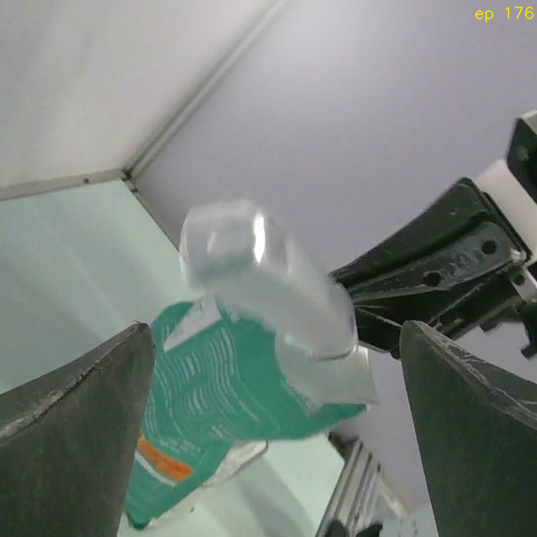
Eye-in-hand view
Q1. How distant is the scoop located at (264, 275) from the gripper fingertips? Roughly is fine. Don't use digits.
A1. two centimetres

